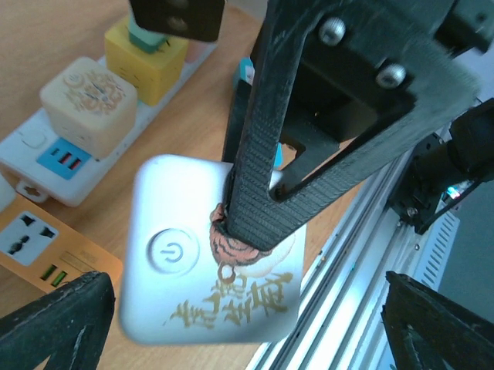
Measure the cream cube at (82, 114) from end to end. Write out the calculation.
Physical size ≈ 7.3 cm
Edge pixels: (66, 139), (111, 72)
Apparent size = √((111 - 66)² + (139 - 72)²) = 81 px
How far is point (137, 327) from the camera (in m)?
0.09
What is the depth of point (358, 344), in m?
0.33
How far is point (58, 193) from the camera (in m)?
0.26
